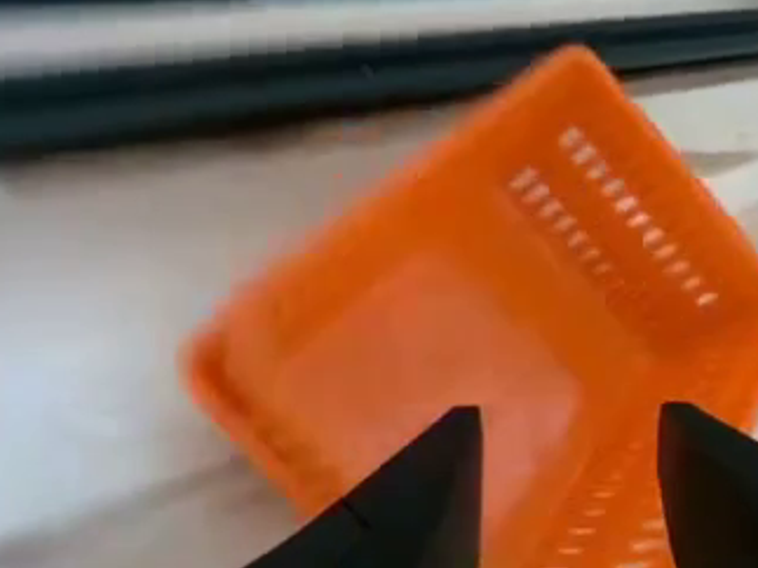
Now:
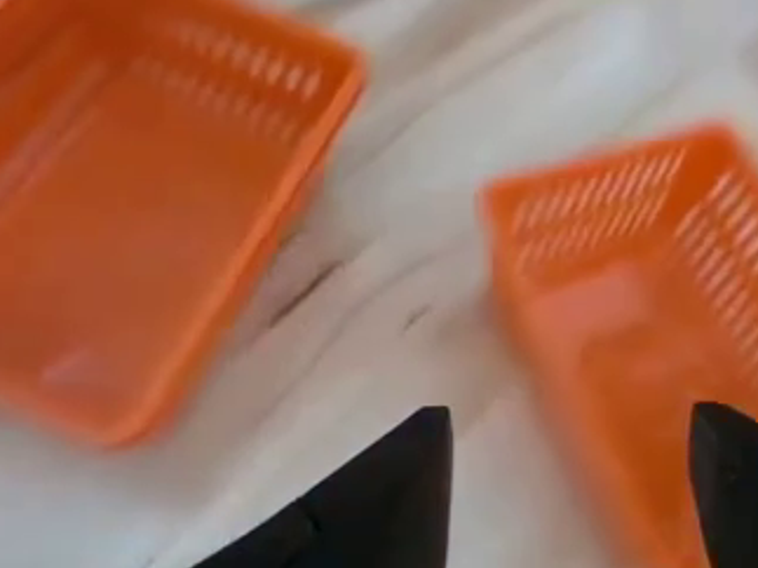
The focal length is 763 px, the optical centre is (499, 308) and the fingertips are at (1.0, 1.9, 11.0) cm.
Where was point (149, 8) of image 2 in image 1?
[597, 151]
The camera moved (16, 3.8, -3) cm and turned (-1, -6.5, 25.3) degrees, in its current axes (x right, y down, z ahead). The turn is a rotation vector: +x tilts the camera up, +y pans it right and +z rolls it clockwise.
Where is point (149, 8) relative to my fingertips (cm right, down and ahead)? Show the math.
In image 1: (597, 151)
Lens distortion: small
Corrected for the turn = (597, 151) rotated by (1, 6.5, -25.3) degrees = (603, 88)
Shift in x = 603 - 149 = 454 px
Pixels from centre = 603 - 499 = 104 px
Depth = (focal length · move right - pixels from centre · move ahead) / shift = (763 · 16 - 104 · (-3)) / 454 = (12208 - (-312)) / 454 = 12520 / 454 = 27.6 cm
Right of the camera ≈ -12.8 cm
Down from the camera ≈ -10.9 cm
From the fingertips = (right, down, depth) - fingertips = (-12.8, -10.9, 27.6) - (1.0, 1.9, 11.0) = (-13.8, -12.8, 16.6) cm
Between the fingers? no
